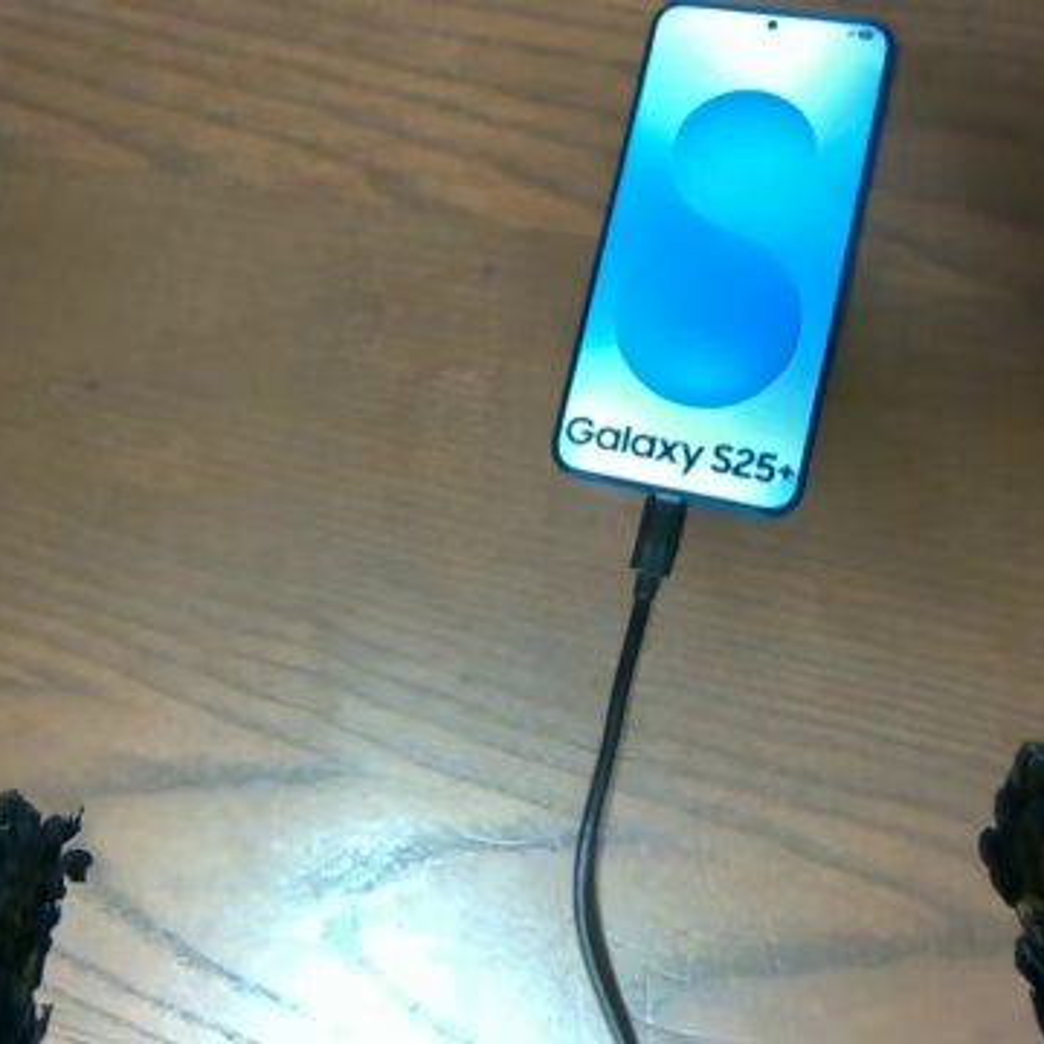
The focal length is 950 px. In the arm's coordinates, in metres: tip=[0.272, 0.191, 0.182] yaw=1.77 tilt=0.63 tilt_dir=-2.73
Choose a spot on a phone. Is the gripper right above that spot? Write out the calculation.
Phone: pixel (764, 91)
Where the gripper would land: (591, 754)
Error right in the image ≈ 0.056 m
Error up in the image ≈ 0.199 m
Image right, in the arm's axes = (cos(yaw), sin(yaw)) = (cos(1.77), sin(1.77)) = (-0.198, 0.980)
Image up, in the arm's axes = (-sin(yaw), cos(yaw)) = (-0.980, -0.198)
Move = error right · image right + error up · image up = 0.056 · (-0.198, 0.980) + 0.199 · (-0.980, -0.198) = (-0.206, 0.015) m
Target = tip + move = (0.272, 0.191) + (-0.206, 0.015) = (0.066, 0.206) m
Distance to move = √((-0.206)² + 0.015²) = 0.207 m
Lined up (within 0.02 m)? 0.207 ≥ 0.02, so no
